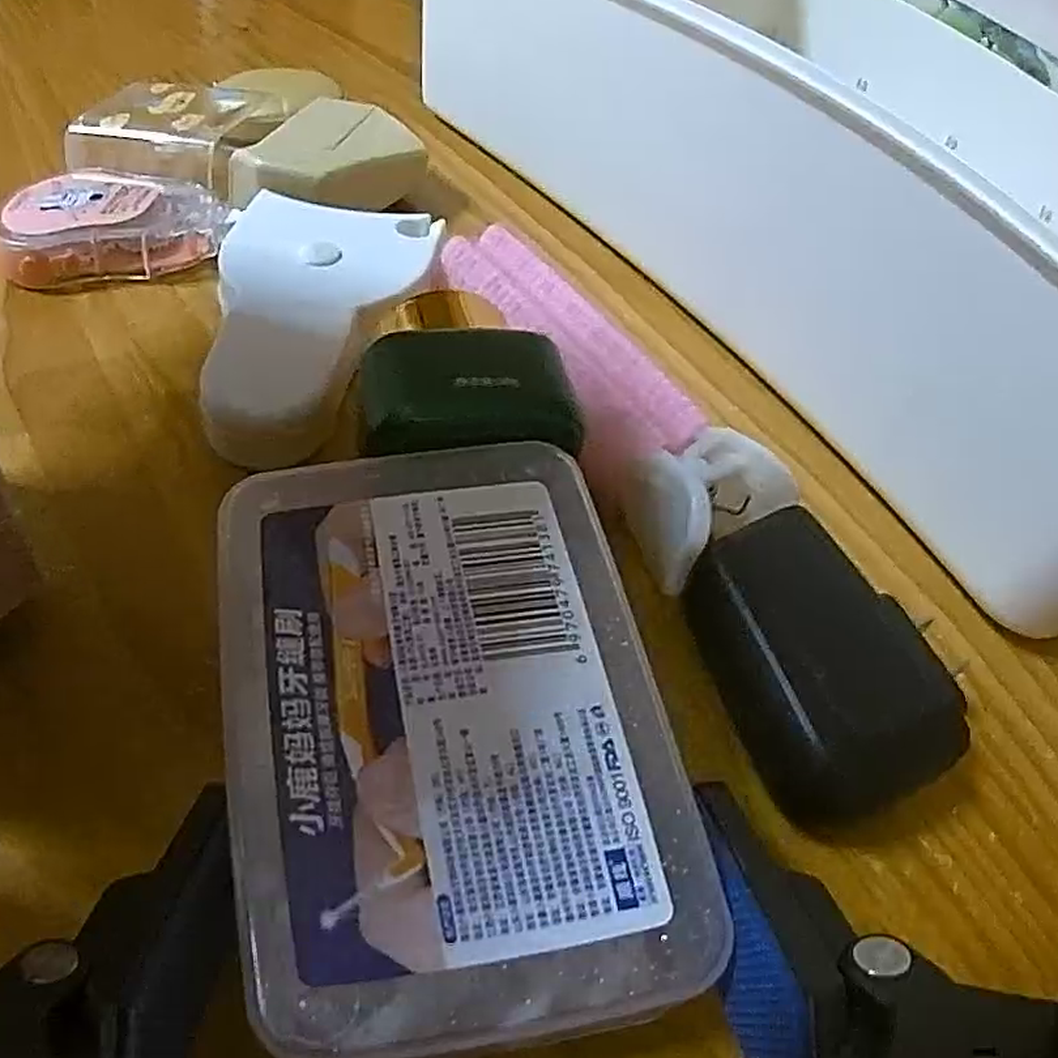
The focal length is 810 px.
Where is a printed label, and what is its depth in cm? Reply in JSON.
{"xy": [456, 753], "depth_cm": 9.6}
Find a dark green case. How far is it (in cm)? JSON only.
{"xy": [468, 391], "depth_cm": 12.9}
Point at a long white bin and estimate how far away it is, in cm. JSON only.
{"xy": [848, 255], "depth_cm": 15.3}
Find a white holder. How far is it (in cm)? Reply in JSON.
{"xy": [302, 323], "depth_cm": 16.2}
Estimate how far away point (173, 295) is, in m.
0.191
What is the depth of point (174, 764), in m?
0.124
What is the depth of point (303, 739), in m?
0.097
